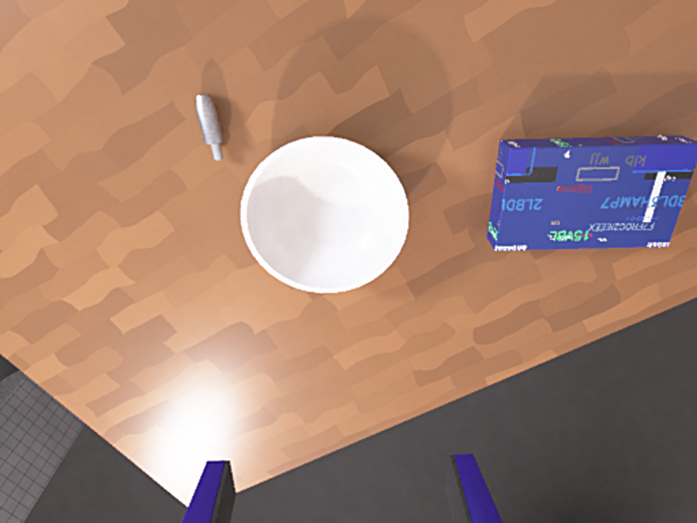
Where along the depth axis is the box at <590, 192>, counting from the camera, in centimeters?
I'd say 27.8 cm.

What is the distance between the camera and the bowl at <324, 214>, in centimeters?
30.1 cm.

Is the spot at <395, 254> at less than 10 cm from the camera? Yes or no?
No

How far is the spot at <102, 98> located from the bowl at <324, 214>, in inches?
Straight line: 5.8 in.

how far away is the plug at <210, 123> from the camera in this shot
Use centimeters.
26.5 cm from the camera.

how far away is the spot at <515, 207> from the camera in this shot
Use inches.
The camera is 11.1 in from the spot at <515, 207>.

